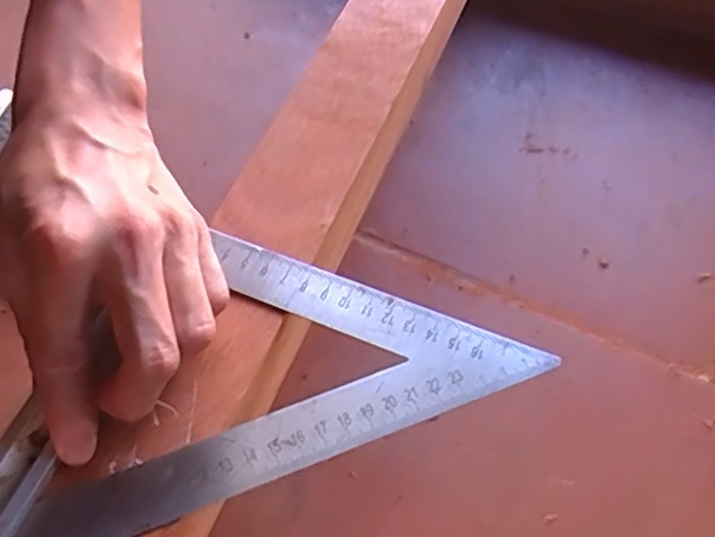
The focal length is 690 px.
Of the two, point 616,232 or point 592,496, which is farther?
point 616,232

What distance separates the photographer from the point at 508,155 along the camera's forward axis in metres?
0.50

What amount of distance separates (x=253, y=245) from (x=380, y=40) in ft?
0.51

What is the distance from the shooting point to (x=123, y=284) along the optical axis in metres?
0.25

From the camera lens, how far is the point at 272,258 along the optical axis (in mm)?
315

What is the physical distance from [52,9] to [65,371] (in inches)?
6.09

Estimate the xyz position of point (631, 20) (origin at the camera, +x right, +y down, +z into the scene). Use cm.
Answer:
(21.3, -19.6, 55.8)

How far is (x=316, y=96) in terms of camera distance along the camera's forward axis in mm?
370

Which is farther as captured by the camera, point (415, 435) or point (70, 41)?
point (415, 435)

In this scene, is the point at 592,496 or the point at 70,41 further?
the point at 592,496

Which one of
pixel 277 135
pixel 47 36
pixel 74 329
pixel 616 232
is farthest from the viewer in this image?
pixel 616 232

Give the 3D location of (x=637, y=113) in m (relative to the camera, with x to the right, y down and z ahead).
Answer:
(0.199, -0.112, 0.514)

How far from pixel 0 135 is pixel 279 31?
23.3cm

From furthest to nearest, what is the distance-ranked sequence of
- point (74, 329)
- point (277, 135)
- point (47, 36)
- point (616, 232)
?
1. point (616, 232)
2. point (277, 135)
3. point (47, 36)
4. point (74, 329)

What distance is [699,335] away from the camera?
0.43m

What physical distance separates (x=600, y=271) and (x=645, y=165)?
0.10 meters

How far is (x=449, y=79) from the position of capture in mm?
528

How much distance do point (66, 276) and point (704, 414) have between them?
0.34 metres

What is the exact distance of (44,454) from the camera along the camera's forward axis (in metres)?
0.26

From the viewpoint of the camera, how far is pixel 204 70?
0.52 m

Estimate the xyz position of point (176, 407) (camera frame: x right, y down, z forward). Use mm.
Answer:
(-75, 57, 280)

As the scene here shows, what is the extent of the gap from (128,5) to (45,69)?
0.175 feet

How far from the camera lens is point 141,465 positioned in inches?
10.55
